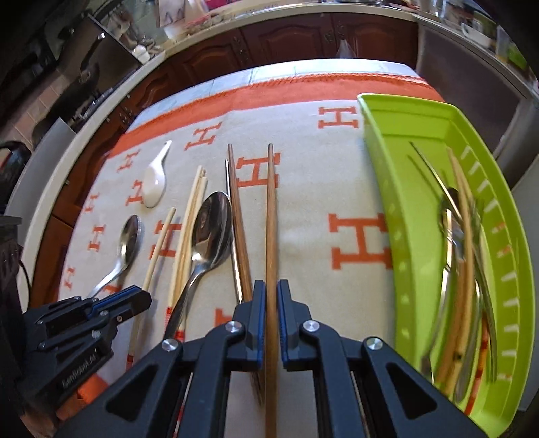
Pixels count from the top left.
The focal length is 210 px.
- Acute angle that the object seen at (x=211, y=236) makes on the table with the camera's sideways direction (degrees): 71
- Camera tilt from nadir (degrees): 32
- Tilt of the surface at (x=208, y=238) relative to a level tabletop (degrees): 19
